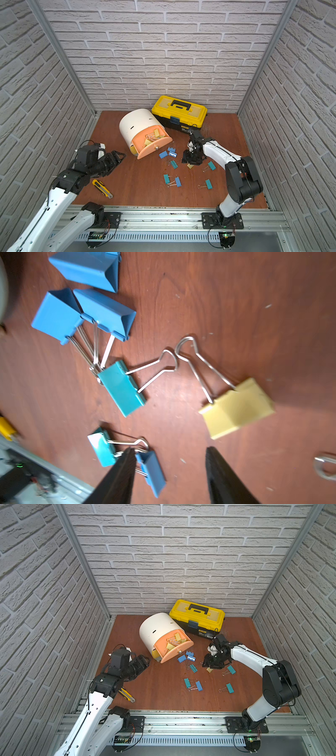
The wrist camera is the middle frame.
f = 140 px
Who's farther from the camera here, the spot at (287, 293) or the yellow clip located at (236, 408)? My answer is the yellow clip located at (236, 408).
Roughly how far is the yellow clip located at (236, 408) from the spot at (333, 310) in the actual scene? Straight line: 7.8 cm.
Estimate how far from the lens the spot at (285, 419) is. Somewhere near 10.9 cm.
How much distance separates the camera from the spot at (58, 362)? It's 19.3 cm away.
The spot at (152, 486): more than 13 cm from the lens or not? Yes
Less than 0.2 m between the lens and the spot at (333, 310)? Yes
